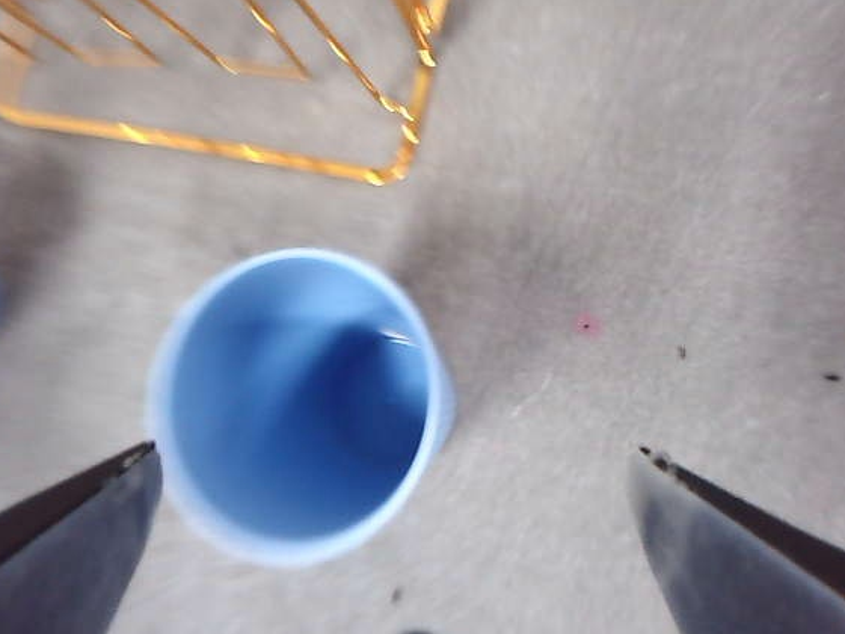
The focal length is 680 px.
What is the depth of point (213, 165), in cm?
32.5
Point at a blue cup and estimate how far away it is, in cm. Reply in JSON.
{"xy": [301, 396], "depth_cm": 27.0}
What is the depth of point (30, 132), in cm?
35.0
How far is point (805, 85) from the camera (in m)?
0.271
